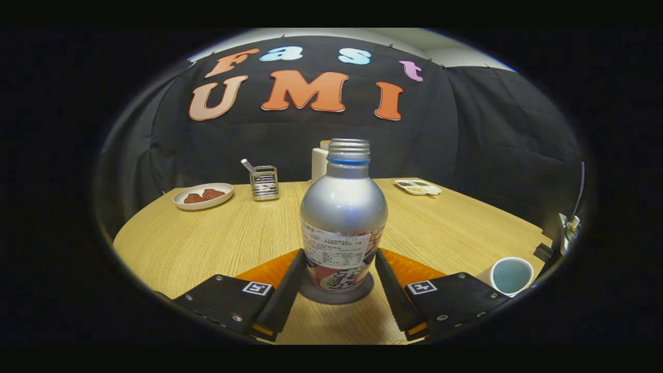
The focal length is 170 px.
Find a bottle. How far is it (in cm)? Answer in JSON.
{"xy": [344, 213], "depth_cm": 9.9}
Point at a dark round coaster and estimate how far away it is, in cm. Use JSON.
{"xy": [328, 298], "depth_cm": 13.7}
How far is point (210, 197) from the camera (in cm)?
36.9
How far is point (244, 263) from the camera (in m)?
0.190
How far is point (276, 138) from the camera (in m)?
0.570
